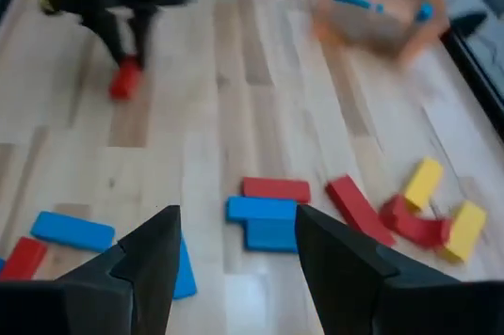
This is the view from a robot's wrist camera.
Trading the positions of the red block at (29, 250) and the yellow block at (469, 220), which of them, the yellow block at (469, 220) or the red block at (29, 250), moves to the left?
A. the yellow block B. the red block

A

If the yellow block at (469, 220) slides left in the image, does the sideways gap between it and the red block at (29, 250) get smaller?
A. no B. yes

B

